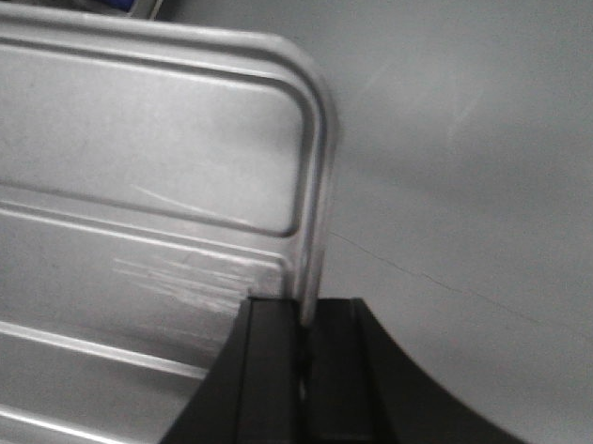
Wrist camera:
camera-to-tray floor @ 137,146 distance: 12 cm
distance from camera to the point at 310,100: 11 cm
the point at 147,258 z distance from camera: 13 cm
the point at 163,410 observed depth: 15 cm
